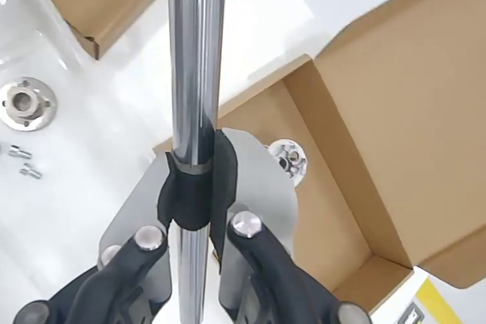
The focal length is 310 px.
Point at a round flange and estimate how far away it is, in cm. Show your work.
Location: (24, 102)
Edges: (16, 79), (35, 129)
Apparent size = √((35 - 16)² + (129 - 79)²) = 53 px
Actual size ≈ 5.6 cm
Depth = focal length × actual size / apparent size = 310 × 5.6 / 53 = 32.8 cm
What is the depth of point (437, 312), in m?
1.448
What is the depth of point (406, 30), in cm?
32.9
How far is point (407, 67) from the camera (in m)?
0.344
